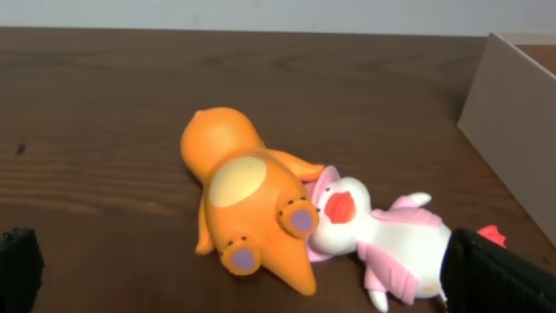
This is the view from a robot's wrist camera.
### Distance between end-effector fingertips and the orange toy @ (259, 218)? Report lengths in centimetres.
15.4

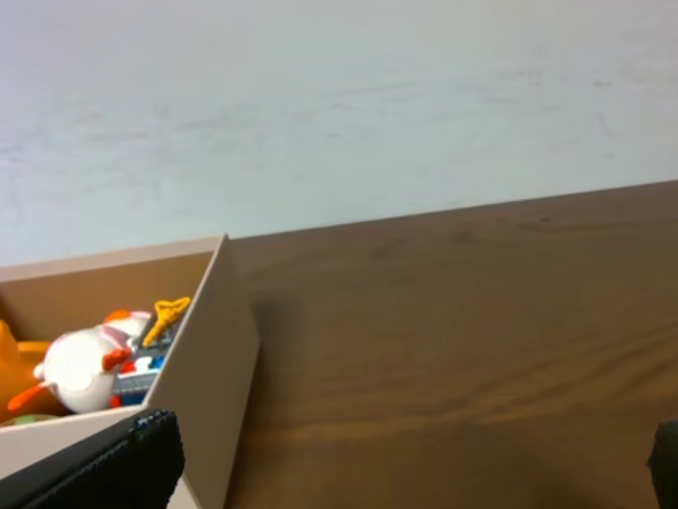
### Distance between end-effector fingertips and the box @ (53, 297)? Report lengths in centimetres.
39.2

